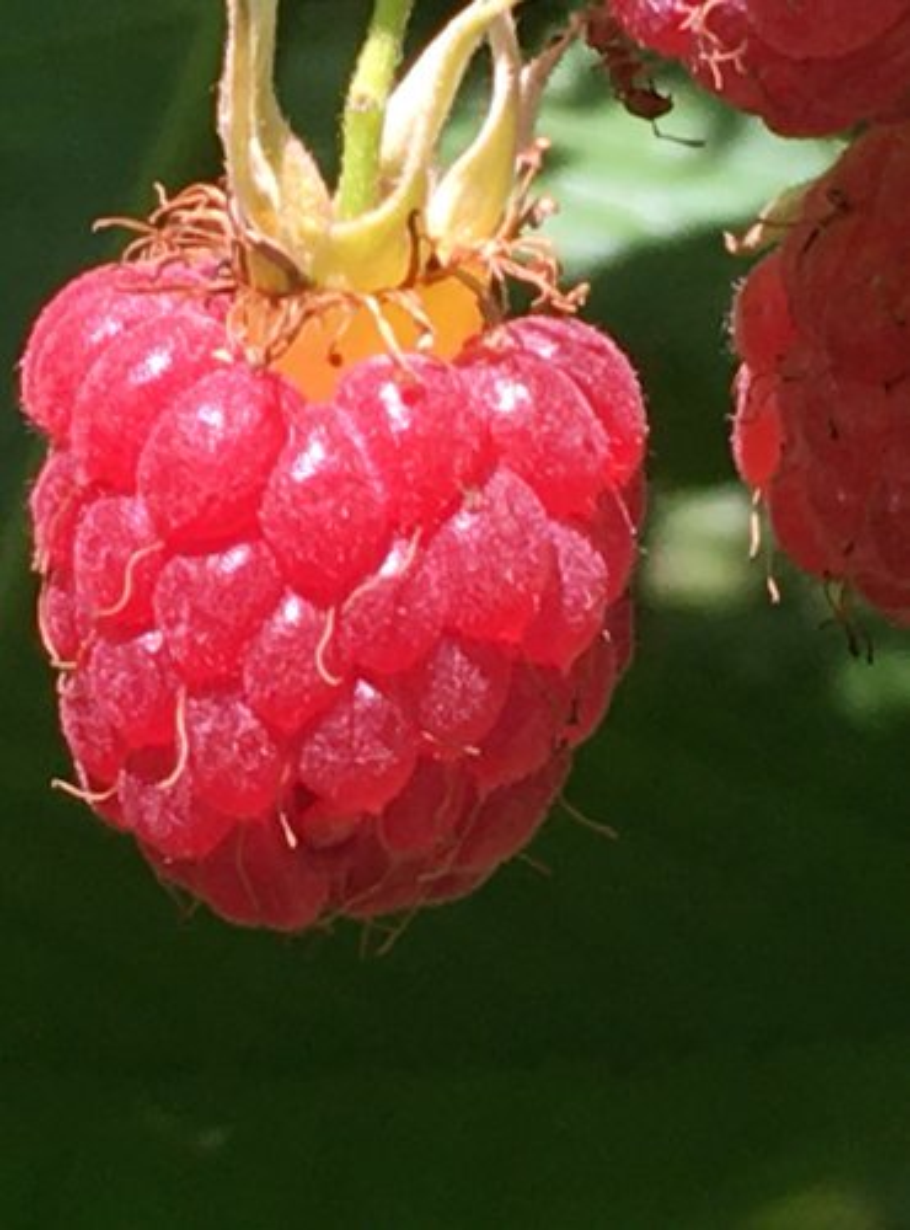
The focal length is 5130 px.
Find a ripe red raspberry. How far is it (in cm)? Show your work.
Pixel: (328, 591)
Edge pixels: (33, 335), (554, 793)
Apparent span = sqrt((554 - 33)**2 + (793 - 335)**2) = 694 px
Real span ~ 2.1 cm
Distance = focal length * real span / apparent span = 5130 * 2.1 / 694 = 15.5 cm
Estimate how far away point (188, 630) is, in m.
0.15
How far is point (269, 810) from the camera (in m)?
0.16
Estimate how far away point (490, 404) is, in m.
0.15
